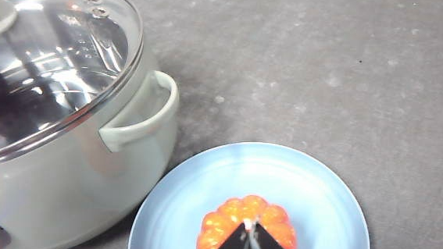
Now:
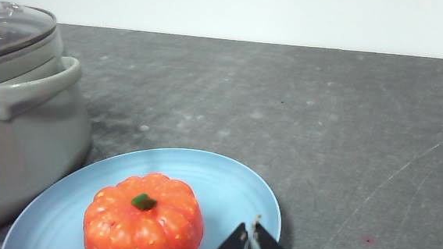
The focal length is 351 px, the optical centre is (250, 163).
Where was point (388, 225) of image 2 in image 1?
out of view
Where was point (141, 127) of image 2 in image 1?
[216, 98]
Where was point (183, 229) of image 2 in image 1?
out of view
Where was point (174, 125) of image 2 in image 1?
[248, 95]
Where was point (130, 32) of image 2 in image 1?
out of view
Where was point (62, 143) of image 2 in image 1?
[159, 150]
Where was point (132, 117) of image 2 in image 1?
[205, 83]
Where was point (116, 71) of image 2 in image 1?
[178, 11]
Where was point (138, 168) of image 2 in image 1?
[224, 162]
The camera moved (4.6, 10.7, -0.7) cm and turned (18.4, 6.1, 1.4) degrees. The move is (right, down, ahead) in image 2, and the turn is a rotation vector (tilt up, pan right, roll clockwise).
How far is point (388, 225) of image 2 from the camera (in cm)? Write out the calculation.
In image 1: out of view, so can't triangulate
Estimated depth ≈ 30.0 cm
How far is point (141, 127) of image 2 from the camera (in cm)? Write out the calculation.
In image 1: (216, 98)
Lens distortion: small
Without the rotation = (216, 98) rotated by (-18.4, -6.1, -1.4) degrees = (178, 213)
Disparity in y = 213 − 127 = 86 px
Pixels from centre = 213 − 163 = 50 px
Depth = (focal length × move down − pixels from centre × move ahead) / disparity = (351 × 10.7 − 50 × (-0.7)) / 86 = (3755.7 − (-35)) / 86 = 3790.7 / 86 = 44.1 cm
